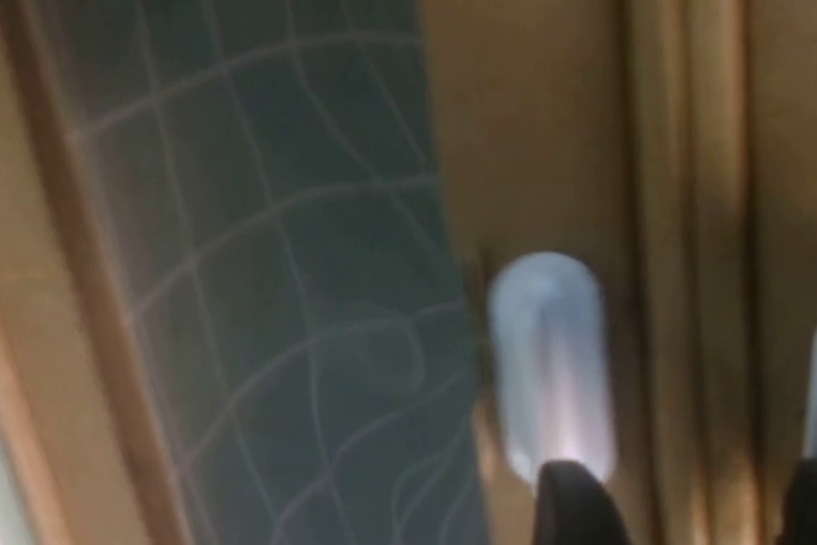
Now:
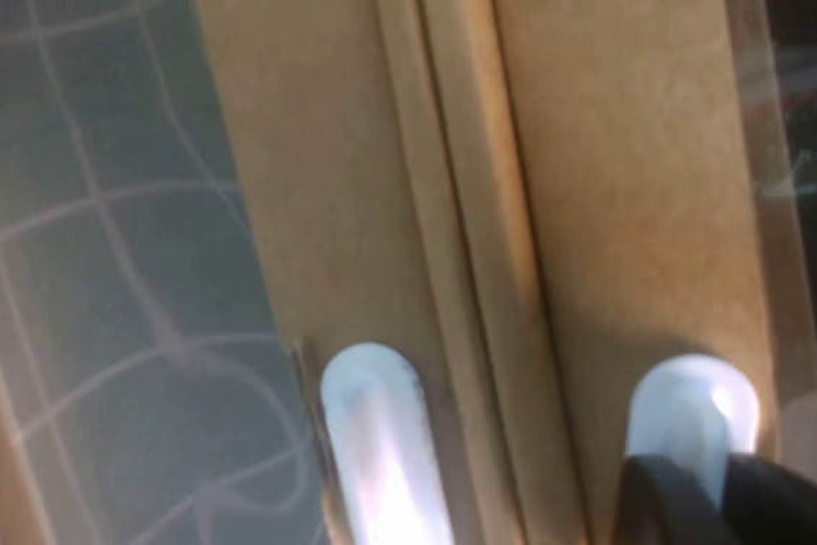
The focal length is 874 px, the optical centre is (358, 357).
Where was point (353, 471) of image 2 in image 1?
[520, 378]
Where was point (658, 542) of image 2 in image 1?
on the gripper
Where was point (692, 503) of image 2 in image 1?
on the gripper
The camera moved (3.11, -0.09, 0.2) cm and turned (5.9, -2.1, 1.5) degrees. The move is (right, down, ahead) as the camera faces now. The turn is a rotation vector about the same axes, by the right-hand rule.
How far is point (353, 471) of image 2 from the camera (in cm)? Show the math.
Match in image 1: (520, 378)
Lens distortion: small
Without the rotation = (520, 378) rotated by (-5.9, 2.1, -1.5) degrees = (556, 464)
Shift in x = 556 - 353 = 203 px
Pixels from centre = 556 - 358 = 198 px
Depth = (focal length * move right - pixels from centre * move ahead) / shift = (874 * 3.11 - 198 * 0.2) / 203 = (2718.14 - 39.6) / 203 = 2678.54 / 203 = 13.2 cm
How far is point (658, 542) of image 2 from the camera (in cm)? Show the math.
Match in image 1: it moves with the camera, so can't triangulate
Estimated depth ≈ 9.1 cm
